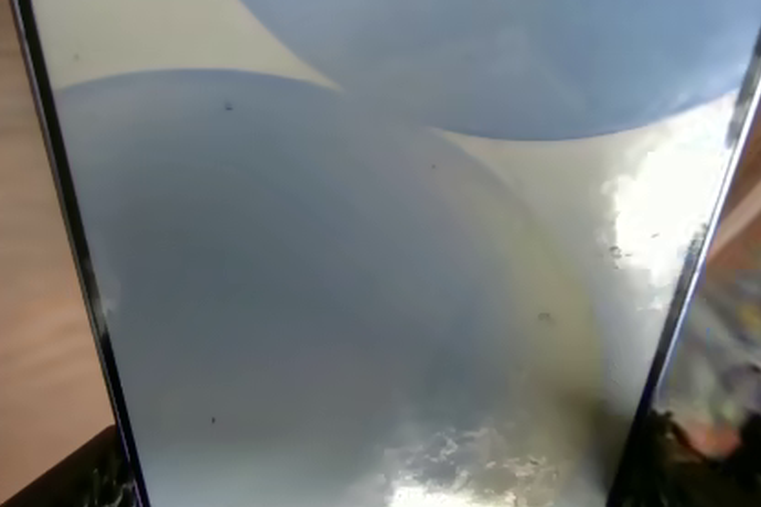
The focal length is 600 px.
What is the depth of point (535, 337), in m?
0.08
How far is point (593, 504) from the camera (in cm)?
8.6
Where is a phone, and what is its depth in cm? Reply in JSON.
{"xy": [397, 118], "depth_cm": 6.4}
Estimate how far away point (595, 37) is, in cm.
6.0
